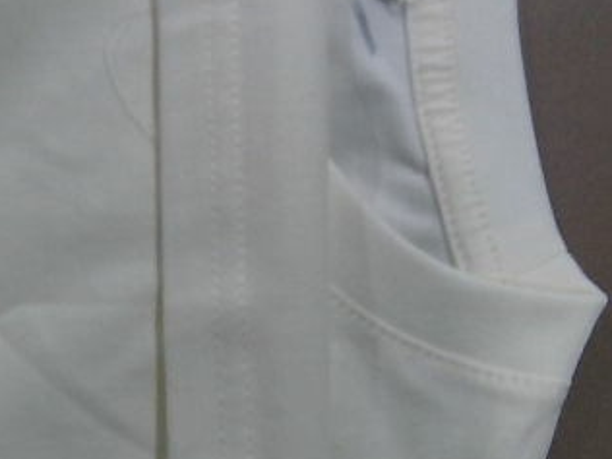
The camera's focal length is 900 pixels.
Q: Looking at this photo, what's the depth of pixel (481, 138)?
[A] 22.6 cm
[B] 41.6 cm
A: A
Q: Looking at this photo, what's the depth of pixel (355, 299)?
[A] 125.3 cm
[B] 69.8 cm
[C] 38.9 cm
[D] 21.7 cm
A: D
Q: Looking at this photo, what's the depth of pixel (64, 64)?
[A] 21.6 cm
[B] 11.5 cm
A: A
